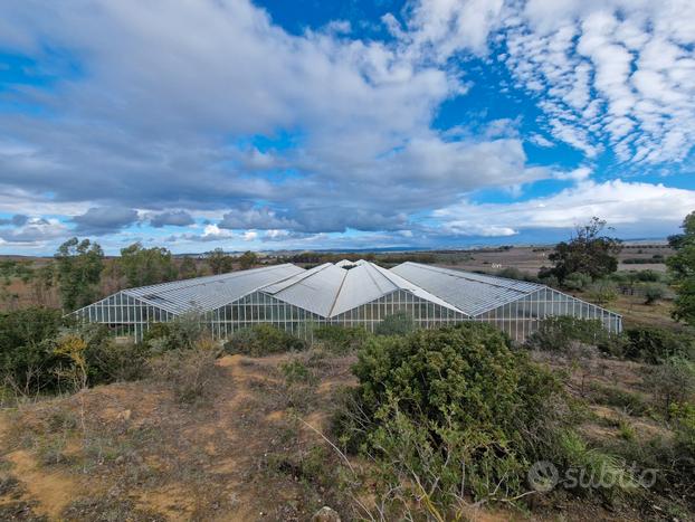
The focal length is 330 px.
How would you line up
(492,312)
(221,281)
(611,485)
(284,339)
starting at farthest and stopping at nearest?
1. (221,281)
2. (492,312)
3. (284,339)
4. (611,485)

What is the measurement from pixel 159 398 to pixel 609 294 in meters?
32.3

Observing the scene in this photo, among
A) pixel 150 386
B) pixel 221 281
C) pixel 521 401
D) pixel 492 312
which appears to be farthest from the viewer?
pixel 221 281

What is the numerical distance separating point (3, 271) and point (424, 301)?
36703mm

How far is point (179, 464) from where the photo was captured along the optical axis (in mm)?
4805

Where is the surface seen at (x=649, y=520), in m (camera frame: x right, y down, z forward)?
(3.30, 2.83, 3.63)

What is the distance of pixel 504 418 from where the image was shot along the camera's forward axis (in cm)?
460

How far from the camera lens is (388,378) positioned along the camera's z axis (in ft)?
17.3

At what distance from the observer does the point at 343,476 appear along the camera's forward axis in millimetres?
3260

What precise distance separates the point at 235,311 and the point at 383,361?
48.9 ft

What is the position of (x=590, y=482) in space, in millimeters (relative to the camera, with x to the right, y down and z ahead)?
(2913, 2652, 3992)

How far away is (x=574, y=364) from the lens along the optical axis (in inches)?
300

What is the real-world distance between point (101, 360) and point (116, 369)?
530mm

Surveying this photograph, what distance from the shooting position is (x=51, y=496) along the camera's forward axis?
400cm

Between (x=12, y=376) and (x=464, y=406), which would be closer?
(x=464, y=406)

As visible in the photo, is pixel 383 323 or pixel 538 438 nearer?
pixel 538 438

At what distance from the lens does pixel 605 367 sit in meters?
10.8

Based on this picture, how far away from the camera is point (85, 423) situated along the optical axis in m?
5.80

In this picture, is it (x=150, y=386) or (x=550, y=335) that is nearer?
(x=150, y=386)

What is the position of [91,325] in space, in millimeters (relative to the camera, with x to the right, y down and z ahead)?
(-7566, 1912, 9828)

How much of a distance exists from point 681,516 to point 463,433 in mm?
2477

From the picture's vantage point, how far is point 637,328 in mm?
15586

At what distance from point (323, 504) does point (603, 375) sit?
974cm
